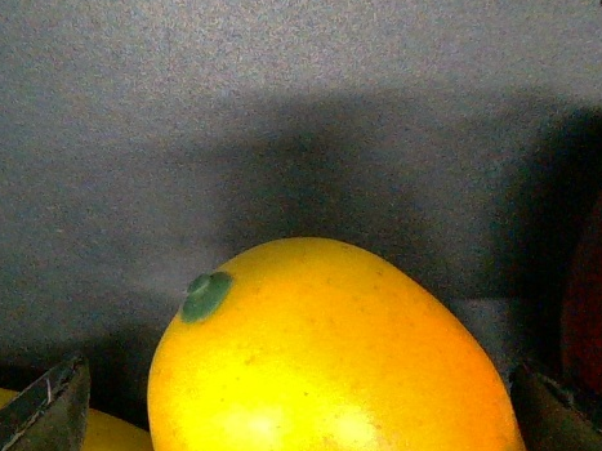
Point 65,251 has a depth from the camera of 110 mm.
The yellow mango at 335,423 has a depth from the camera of 66 mm.
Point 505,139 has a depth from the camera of 112 mm.
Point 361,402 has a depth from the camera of 67 mm.
